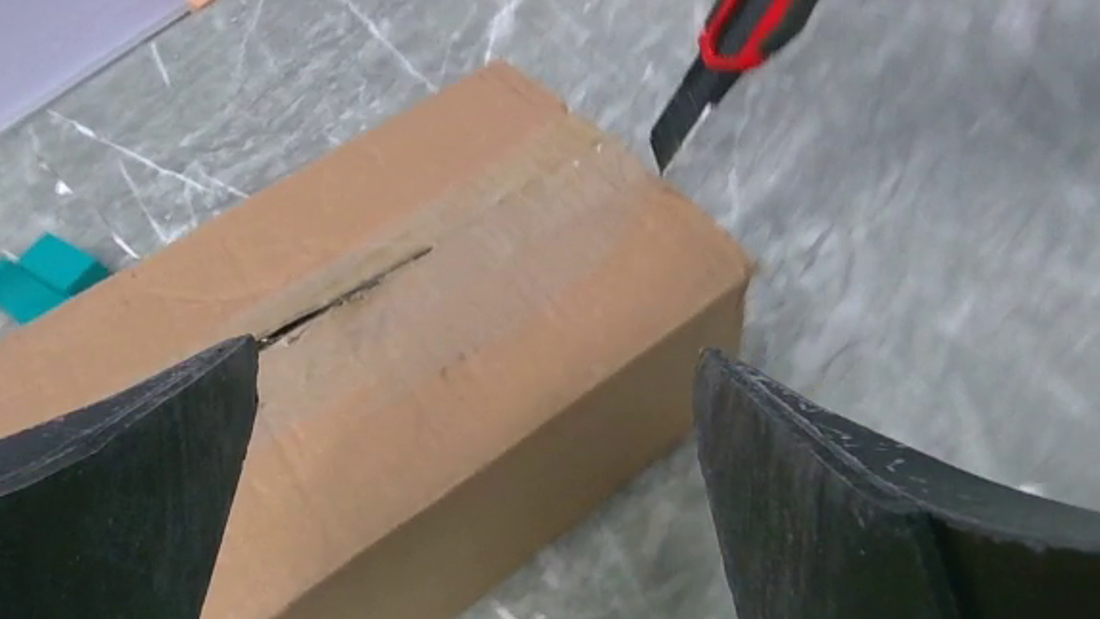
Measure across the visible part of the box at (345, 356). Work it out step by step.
Actual size ≈ 18.8 cm
Edge pixels: (234, 207), (508, 574)
Size in the image = √((508 − 234)² + (574 − 207)²) = 458 px
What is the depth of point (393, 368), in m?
0.256
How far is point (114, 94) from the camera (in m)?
0.556
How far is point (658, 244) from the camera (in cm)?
27.0
